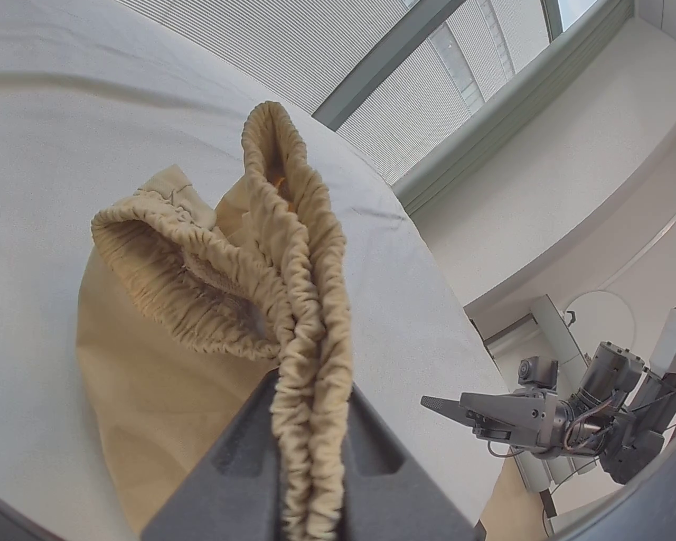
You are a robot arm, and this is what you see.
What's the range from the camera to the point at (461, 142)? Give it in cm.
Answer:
153.4 centimetres
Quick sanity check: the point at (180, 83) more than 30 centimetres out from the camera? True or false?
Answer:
true
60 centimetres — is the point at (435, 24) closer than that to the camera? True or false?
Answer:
false
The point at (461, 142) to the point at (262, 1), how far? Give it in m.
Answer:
1.360 metres
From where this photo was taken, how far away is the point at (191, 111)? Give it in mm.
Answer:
420 millimetres
